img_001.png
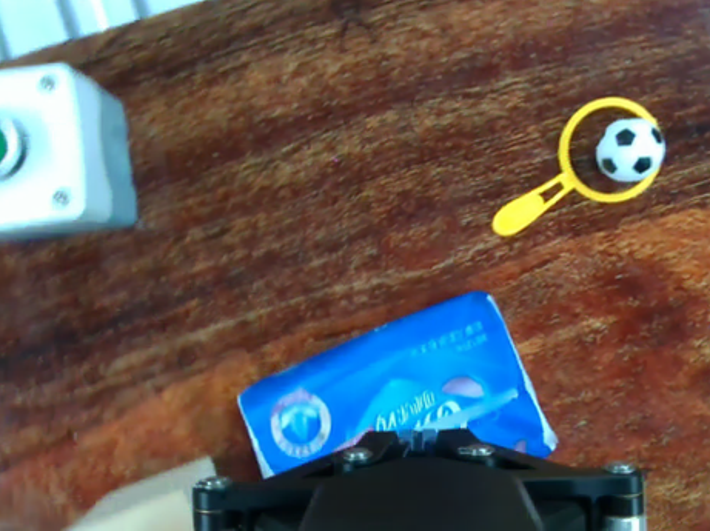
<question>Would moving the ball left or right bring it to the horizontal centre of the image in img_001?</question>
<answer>left</answer>
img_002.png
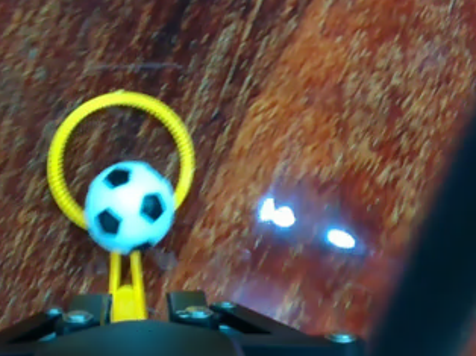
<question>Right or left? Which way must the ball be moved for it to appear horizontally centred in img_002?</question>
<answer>right</answer>
